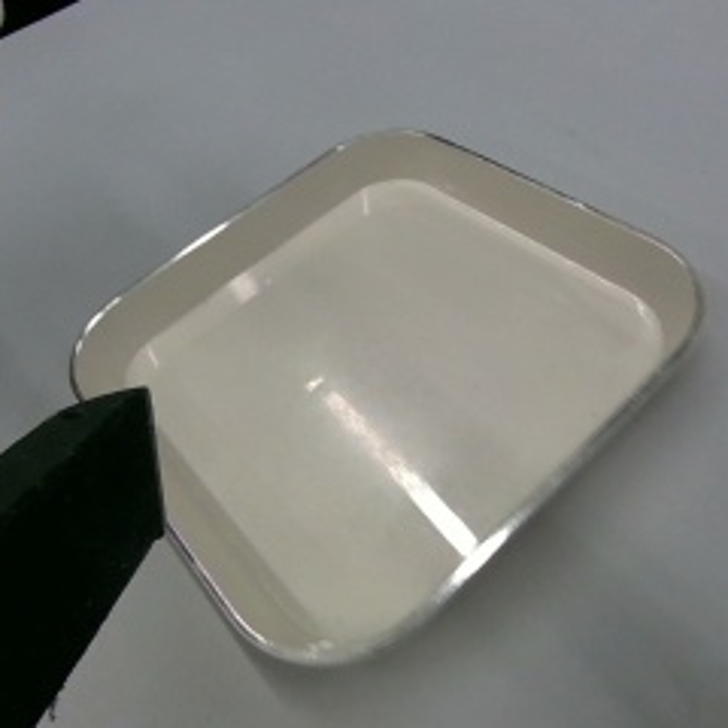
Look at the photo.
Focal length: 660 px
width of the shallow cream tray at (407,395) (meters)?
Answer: around 0.154m
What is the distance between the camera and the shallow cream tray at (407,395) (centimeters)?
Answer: around 19.1cm
